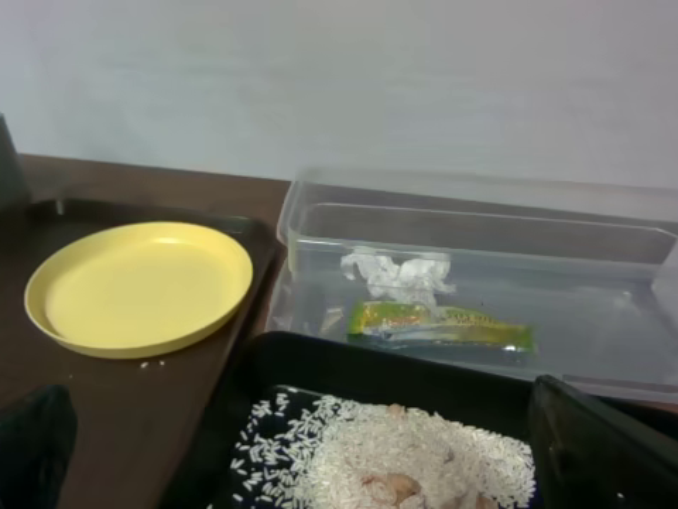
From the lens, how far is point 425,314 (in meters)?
0.36

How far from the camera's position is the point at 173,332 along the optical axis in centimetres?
34.0

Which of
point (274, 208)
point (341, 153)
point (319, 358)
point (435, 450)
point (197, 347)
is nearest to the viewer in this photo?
point (435, 450)

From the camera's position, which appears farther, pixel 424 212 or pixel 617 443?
pixel 424 212

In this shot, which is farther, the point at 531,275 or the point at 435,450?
the point at 531,275

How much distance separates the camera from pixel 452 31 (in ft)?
1.65

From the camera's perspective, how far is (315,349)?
11.88 inches

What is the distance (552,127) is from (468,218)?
0.22m

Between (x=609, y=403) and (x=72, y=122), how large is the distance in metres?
0.69

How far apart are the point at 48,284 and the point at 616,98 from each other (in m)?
0.59

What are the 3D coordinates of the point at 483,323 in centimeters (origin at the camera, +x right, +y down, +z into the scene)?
(10.9, 5.2, 36.0)

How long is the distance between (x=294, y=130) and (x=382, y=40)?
147mm

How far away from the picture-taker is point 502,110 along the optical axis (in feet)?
1.76

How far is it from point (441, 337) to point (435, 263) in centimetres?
6.6

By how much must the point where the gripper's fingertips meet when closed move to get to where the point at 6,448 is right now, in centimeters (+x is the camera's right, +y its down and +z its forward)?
(-4.5, -0.2, -2.5)

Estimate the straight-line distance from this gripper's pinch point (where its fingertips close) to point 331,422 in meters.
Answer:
0.20

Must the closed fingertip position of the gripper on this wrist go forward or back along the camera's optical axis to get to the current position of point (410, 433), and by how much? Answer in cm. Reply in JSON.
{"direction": "forward", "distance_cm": 18.6}

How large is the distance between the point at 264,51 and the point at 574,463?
1.788 feet

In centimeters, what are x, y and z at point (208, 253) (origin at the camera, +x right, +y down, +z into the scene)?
(-12.7, -0.1, 43.4)

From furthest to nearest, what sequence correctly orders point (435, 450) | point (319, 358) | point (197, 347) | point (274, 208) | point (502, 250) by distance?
point (274, 208) → point (502, 250) → point (197, 347) → point (319, 358) → point (435, 450)

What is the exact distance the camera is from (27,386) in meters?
0.29

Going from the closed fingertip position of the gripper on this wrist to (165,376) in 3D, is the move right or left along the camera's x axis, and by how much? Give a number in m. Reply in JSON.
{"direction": "left", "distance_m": 0.109}

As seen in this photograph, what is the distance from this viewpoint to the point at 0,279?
38.2 centimetres

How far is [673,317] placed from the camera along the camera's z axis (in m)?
0.38

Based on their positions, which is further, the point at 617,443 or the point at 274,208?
the point at 274,208

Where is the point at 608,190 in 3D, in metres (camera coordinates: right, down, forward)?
(0.312, -0.075, 0.567)

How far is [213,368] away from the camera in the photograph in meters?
0.32
